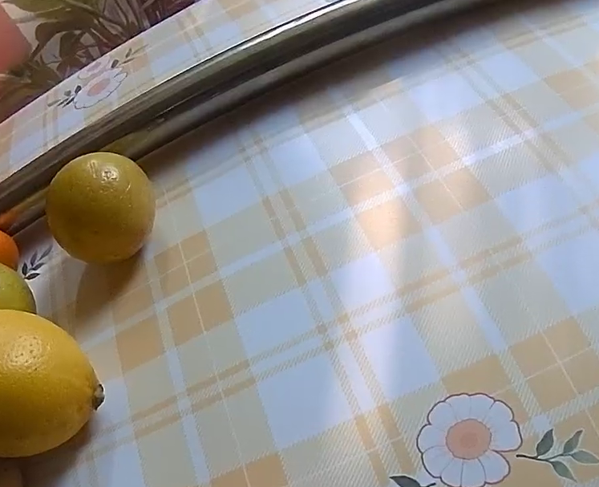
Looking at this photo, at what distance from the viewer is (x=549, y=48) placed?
0.834 ft

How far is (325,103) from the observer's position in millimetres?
271

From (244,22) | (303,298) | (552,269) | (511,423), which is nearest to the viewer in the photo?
(511,423)

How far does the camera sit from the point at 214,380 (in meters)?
0.203

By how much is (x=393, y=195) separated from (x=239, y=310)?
0.073 metres

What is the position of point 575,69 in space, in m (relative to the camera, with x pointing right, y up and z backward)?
(0.122, 0.084, -0.242)

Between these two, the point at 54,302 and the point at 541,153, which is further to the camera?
the point at 54,302

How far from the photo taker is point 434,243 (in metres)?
0.209

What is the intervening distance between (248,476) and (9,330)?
0.311 ft

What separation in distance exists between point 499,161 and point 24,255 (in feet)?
0.739

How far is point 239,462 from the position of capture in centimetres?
18.2

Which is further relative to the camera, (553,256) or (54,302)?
(54,302)

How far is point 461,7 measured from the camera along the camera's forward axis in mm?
276

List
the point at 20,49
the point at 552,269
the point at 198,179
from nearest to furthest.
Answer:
the point at 552,269 → the point at 198,179 → the point at 20,49

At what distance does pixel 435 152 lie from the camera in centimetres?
23.5

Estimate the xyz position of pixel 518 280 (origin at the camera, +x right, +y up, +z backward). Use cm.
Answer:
(7.3, -0.9, -19.1)

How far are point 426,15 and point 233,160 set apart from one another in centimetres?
11.8

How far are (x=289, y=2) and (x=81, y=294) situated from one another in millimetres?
214

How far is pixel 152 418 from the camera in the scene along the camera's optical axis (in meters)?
0.201

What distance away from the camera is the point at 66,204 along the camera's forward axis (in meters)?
0.228

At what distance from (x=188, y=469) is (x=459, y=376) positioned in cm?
9.3

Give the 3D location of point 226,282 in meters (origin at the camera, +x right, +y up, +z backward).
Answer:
(-0.028, -0.015, -0.228)
